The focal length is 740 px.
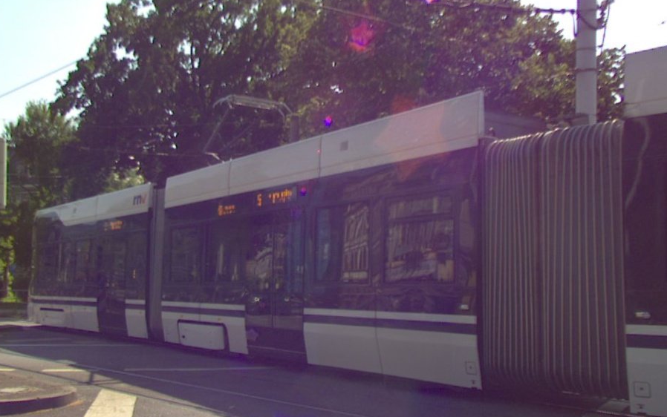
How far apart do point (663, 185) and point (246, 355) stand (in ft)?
24.7

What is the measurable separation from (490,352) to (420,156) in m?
2.60

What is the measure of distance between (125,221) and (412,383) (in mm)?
9763

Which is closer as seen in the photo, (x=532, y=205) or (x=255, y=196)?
(x=532, y=205)

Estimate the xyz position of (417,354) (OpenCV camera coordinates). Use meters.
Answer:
(1.04, 1.79, 9.39)

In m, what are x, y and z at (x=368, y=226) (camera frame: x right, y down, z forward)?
(0.60, 0.33, 13.18)

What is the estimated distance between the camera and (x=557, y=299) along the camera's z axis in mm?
8049

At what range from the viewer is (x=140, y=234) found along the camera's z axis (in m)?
16.3

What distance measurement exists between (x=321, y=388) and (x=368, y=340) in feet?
3.47

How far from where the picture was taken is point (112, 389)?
10356 millimetres

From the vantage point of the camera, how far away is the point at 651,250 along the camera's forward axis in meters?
7.30

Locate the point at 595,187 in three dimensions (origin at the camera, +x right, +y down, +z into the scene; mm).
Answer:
(2627, -197, 7813)

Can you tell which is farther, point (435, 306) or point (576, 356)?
point (435, 306)

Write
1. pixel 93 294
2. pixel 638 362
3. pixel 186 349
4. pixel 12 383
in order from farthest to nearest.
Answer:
1. pixel 93 294
2. pixel 186 349
3. pixel 12 383
4. pixel 638 362

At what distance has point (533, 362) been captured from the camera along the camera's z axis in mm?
8220

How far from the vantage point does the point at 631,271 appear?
24.5 ft

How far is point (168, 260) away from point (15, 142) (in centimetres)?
5617

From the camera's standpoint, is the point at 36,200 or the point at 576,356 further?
the point at 36,200

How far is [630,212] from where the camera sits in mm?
7471

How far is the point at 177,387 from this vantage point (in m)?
10.6

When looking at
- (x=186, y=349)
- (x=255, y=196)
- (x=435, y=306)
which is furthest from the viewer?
(x=186, y=349)

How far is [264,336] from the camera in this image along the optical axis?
39.7 feet

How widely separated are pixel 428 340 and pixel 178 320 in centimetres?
690
